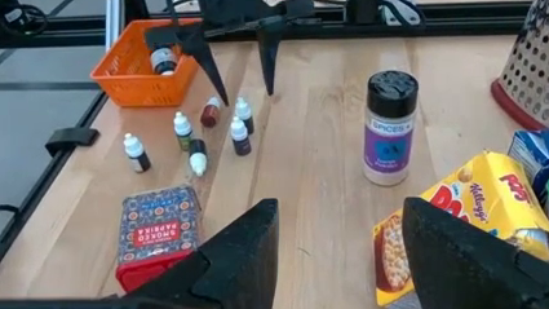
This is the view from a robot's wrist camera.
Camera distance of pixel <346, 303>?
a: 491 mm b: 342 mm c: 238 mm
b

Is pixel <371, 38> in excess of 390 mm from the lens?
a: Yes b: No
a

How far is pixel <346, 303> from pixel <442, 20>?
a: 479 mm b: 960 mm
a

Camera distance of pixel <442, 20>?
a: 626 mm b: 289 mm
a

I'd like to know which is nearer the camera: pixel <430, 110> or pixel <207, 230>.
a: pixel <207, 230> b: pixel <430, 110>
a

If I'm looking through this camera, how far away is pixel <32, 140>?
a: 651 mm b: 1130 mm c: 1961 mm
c

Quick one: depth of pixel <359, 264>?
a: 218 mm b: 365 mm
b

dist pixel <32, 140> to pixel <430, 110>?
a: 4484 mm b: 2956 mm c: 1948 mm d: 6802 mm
c

